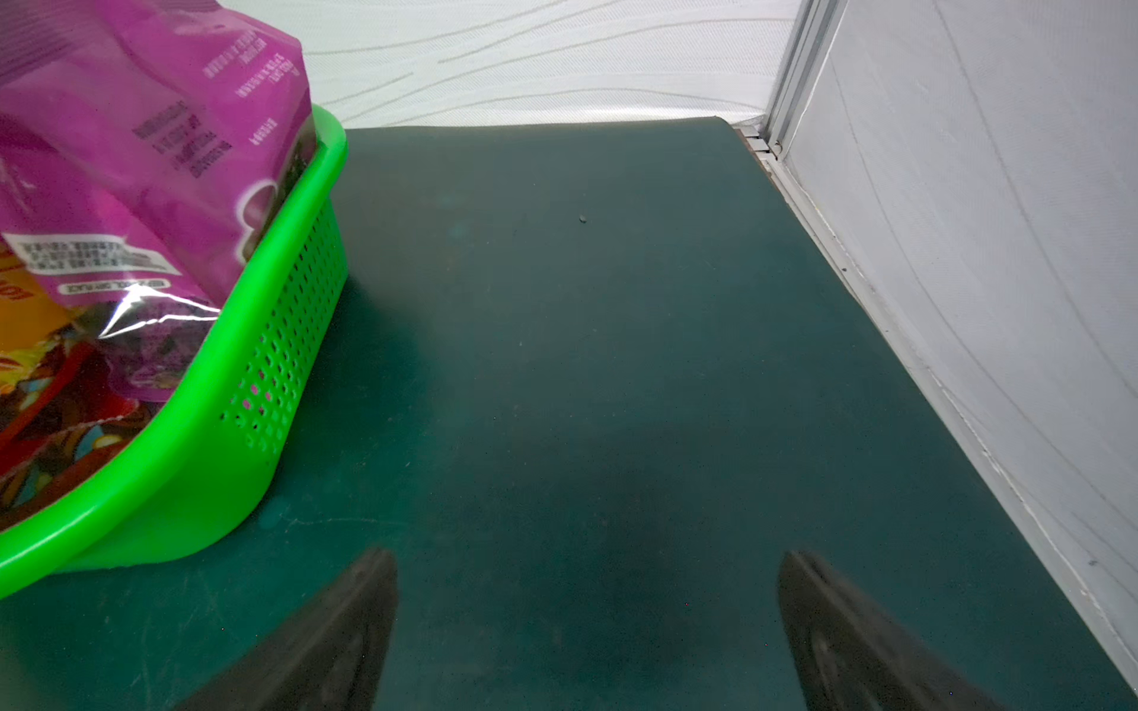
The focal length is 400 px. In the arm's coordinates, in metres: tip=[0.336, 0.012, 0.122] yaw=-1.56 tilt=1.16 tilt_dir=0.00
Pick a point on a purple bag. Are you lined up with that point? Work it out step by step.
Purple bag: pixel (141, 141)
Where the gripper would land if lowered straight down: (569, 635)
Error right in the image: about -0.162 m
Error up in the image: about 0.120 m
Image right, in the arm's axes = (cos(yaw), sin(yaw)) = (cos(-1.56), sin(-1.56)) = (0.011, -1.000)
Image up, in the arm's axes = (-sin(yaw), cos(yaw)) = (1.000, 0.011)
Move = error right * image right + error up * image up = -0.162 * (0.011, -1.000) + 0.120 * (1.000, 0.011) = (0.118, 0.163) m
Target = tip + move = (0.336, 0.012) + (0.118, 0.163) = (0.454, 0.175) m
Length of the move = sqrt(0.118^2 + 0.163^2) = 0.201 m
Lined up (within 0.02 m)? 0.201 >= 0.02, so no
